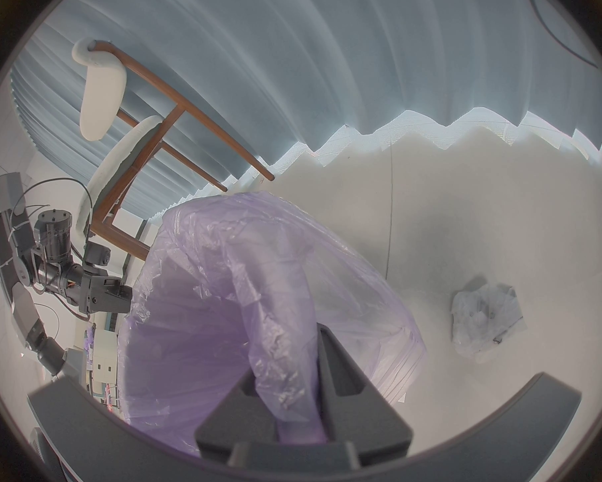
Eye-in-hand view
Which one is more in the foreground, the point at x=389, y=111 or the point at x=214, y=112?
the point at x=389, y=111

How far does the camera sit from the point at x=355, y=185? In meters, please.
0.40m

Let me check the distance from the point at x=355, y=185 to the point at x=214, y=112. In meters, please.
0.48m

